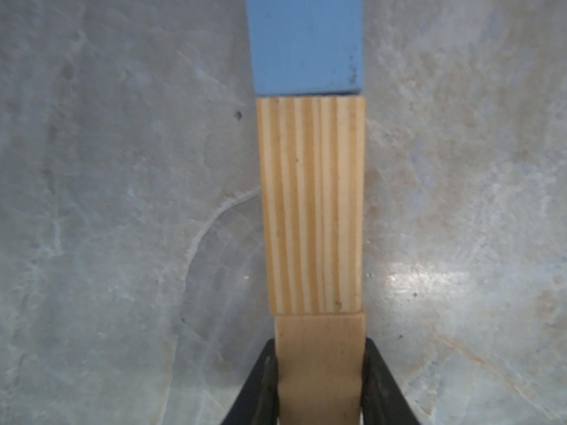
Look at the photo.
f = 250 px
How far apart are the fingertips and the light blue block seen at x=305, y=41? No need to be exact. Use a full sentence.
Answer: The gap between the jaw tips and the light blue block seen at x=305, y=41 is about 0.10 m.
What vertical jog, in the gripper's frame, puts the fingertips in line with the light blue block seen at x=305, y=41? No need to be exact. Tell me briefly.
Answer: Move 0.09 m up.
